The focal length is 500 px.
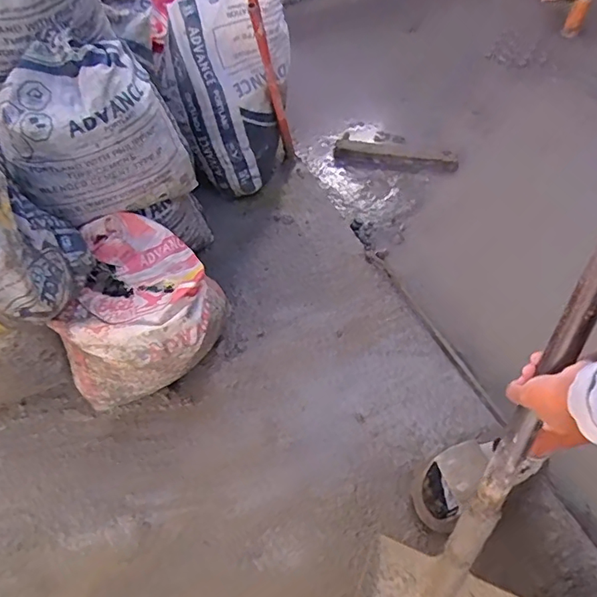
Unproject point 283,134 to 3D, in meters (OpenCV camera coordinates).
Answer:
(-0.042, -0.442, 1.369)

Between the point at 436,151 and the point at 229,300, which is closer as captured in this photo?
the point at 229,300

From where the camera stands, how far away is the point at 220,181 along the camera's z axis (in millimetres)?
1321

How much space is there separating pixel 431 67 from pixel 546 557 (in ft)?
5.01

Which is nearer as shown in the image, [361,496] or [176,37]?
[361,496]

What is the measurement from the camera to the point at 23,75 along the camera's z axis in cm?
85.7

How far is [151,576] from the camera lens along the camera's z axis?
88.0 centimetres

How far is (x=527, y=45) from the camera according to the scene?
6.021ft

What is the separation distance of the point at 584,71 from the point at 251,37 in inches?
49.52

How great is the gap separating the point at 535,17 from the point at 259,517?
6.551 feet

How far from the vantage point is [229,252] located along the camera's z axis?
1.28m

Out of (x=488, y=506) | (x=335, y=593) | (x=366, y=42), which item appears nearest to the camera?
(x=488, y=506)

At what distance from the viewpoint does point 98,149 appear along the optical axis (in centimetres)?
88.9

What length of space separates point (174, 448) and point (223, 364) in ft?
0.68

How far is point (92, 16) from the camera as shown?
0.94 m

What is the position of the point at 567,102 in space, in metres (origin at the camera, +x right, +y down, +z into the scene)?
(0.859, -0.628, 1.659)

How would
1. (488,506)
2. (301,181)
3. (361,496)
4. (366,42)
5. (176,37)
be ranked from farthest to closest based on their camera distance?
(366,42) → (301,181) → (176,37) → (361,496) → (488,506)

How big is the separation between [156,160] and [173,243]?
0.17 m

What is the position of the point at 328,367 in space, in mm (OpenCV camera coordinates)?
(65, 153, 1107)

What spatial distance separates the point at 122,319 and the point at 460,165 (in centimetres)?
109.2

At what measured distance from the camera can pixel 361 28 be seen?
1.80 m

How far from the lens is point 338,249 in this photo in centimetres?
130.3

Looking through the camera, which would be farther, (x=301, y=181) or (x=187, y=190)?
(x=301, y=181)
